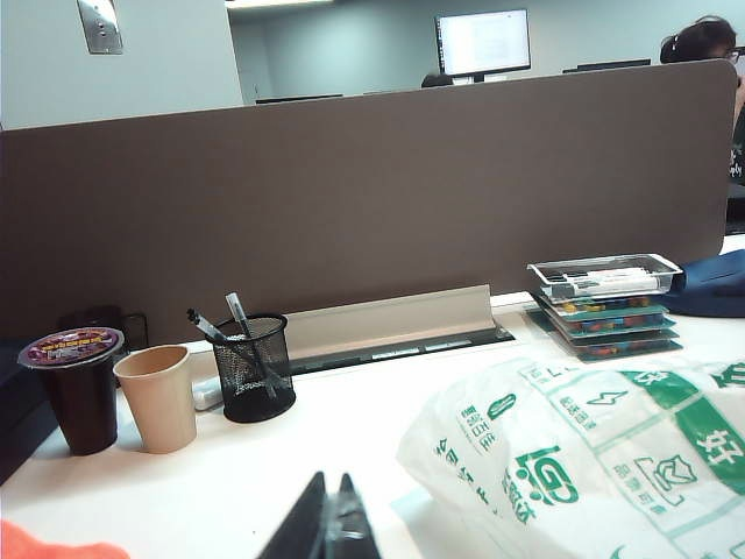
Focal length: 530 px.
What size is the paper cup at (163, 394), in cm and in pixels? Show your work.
True size: about 10.9 cm
Edges: (146, 350), (184, 445)
Apparent size = sqrt((184 - 146)^2 + (445 - 350)^2) = 102 px
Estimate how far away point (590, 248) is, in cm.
83.8
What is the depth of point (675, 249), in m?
0.86
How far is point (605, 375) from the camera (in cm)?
30.6
